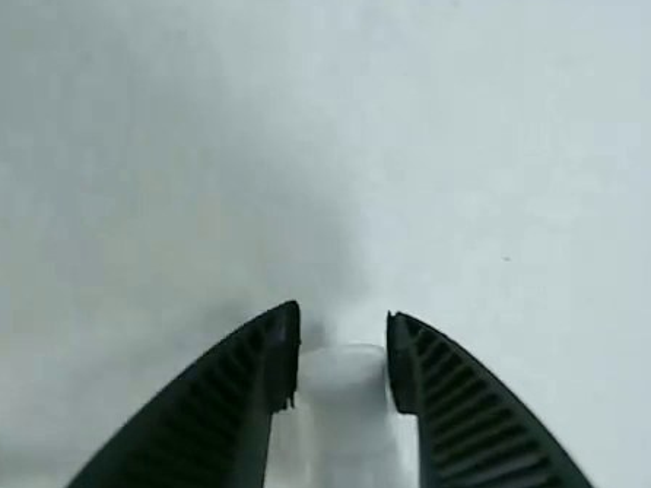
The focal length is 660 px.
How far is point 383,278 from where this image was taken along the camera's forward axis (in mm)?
146

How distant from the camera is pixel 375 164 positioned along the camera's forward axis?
145 millimetres

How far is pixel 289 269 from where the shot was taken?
14.2 cm

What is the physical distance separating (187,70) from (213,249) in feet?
0.117

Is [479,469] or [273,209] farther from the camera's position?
[273,209]

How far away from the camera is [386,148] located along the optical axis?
0.475 feet

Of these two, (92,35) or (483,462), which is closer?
(483,462)

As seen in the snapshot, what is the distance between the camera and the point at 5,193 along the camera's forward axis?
0.129 meters

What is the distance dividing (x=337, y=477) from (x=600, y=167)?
0.096 m

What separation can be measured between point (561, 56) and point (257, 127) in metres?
0.074

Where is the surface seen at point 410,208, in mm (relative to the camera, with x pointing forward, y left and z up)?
(147, -19, 8)

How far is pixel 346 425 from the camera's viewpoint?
0.129m

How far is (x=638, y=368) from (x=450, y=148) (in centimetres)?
7.8

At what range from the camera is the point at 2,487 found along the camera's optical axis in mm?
134

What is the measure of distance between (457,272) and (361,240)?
2.5 cm

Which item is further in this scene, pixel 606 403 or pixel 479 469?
pixel 606 403

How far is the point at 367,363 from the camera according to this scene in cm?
13.0

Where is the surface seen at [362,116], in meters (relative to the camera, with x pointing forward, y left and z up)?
(0.143, -0.008, 0.028)

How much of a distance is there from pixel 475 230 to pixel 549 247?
0.068 ft

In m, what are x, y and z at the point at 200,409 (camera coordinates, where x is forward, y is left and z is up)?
(0.106, 0.020, -0.026)

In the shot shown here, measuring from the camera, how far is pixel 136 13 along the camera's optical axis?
0.131 meters
